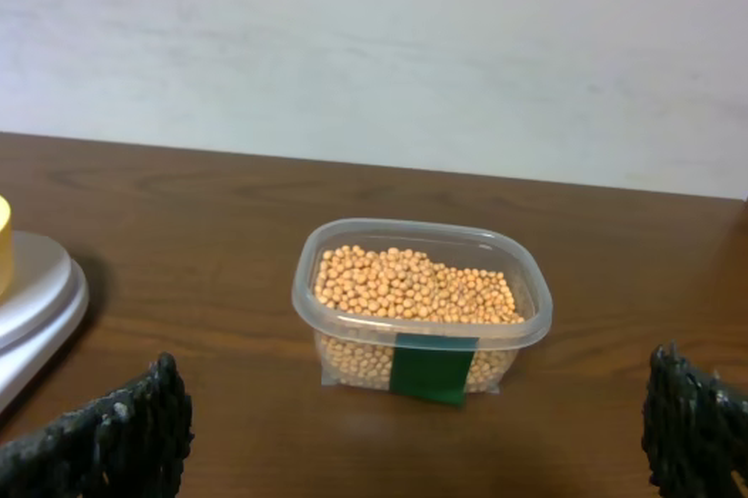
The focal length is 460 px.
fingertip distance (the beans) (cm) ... 20
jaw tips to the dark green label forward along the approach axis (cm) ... 15
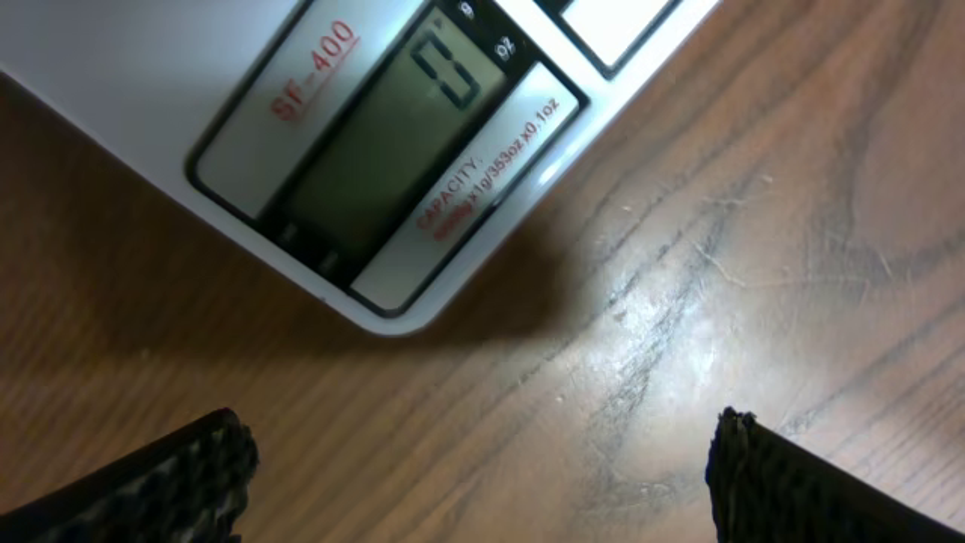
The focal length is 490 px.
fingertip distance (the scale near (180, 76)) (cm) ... 9
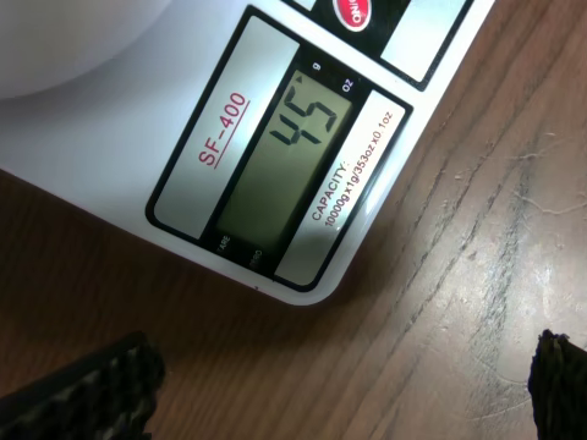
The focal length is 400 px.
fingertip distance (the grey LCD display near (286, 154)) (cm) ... 6
